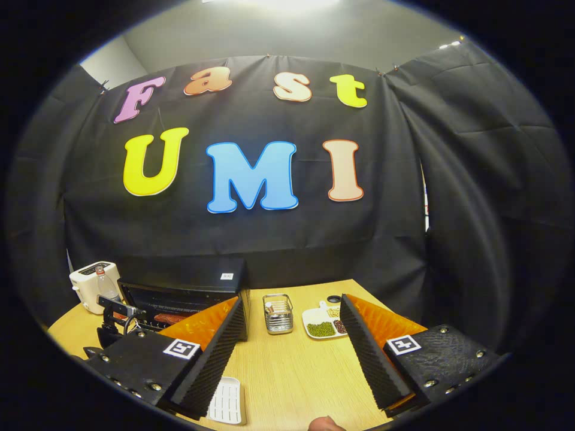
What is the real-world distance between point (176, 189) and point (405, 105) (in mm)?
1233

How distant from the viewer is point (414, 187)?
770 millimetres

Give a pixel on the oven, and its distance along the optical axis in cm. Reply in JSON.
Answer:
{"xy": [184, 293], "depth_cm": 31.7}

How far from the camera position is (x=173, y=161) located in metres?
0.61

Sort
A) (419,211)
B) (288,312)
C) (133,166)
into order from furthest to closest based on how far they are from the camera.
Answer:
(419,211)
(133,166)
(288,312)

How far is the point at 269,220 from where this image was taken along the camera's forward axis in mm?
688

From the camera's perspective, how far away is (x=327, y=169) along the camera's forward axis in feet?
2.42

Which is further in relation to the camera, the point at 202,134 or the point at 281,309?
the point at 202,134

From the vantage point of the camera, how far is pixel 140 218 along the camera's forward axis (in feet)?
1.93

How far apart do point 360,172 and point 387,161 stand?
16.8 centimetres

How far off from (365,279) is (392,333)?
2.543 ft

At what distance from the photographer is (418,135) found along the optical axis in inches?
28.41

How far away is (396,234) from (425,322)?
587 millimetres

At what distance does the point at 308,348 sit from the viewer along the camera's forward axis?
0.34 meters

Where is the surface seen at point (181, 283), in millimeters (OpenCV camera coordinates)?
(-230, 165, 345)

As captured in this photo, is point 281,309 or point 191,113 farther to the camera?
point 191,113

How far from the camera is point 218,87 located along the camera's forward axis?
2.135 ft

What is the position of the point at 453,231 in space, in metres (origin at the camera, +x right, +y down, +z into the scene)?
(0.705, 0.071, 0.587)
